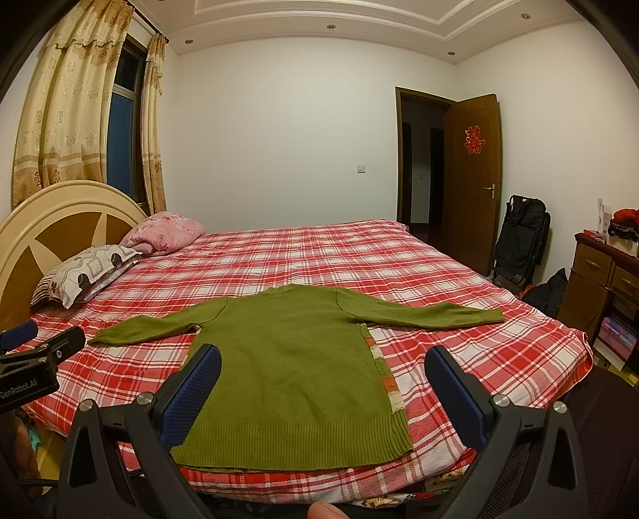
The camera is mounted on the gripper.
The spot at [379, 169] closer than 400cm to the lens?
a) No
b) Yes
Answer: b
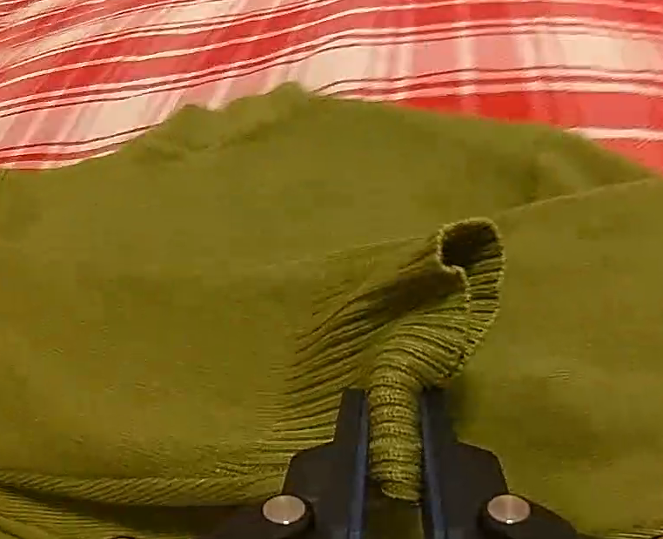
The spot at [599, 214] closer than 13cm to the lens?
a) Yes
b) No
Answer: b
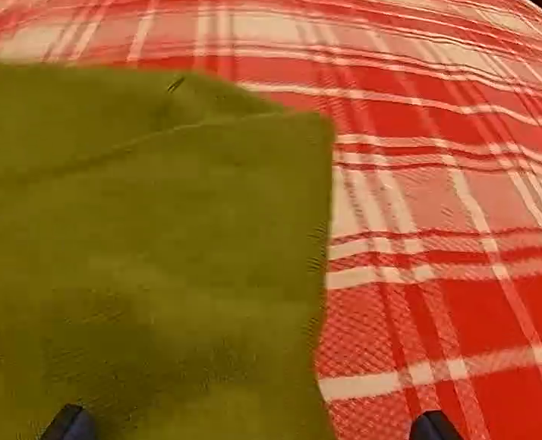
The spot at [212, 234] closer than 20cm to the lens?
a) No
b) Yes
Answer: b
